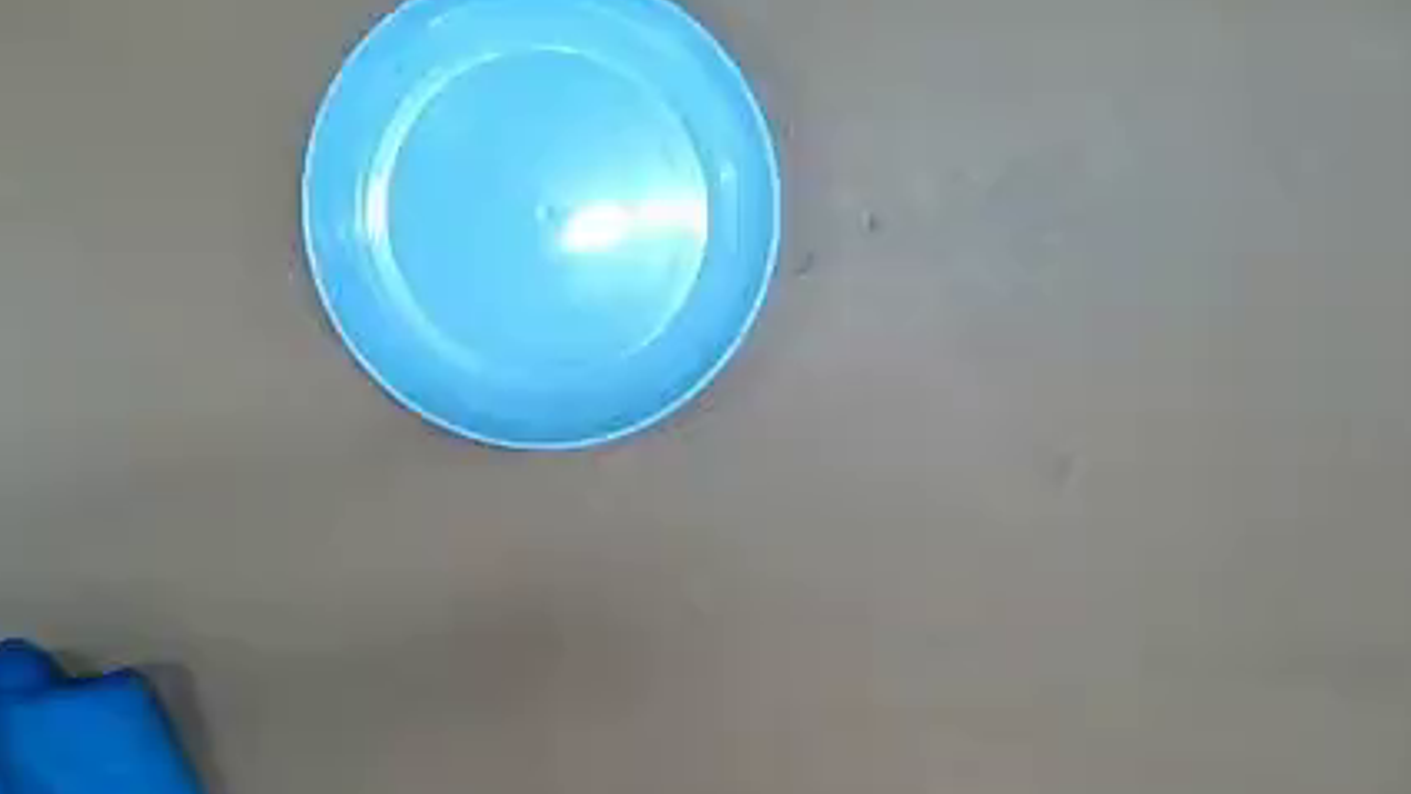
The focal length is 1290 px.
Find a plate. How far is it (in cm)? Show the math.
Location: (539, 184)
Edge pixels: (303, 204), (778, 204)
Span in the image = 778 - 303 = 475 px
True span ≈ 19.6 cm
Depth = focal length * true span / span in the image = 1290 * 19.6 / 475 = 53.2 cm
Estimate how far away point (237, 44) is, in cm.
53.9
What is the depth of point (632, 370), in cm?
55.2
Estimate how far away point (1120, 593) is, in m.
0.584
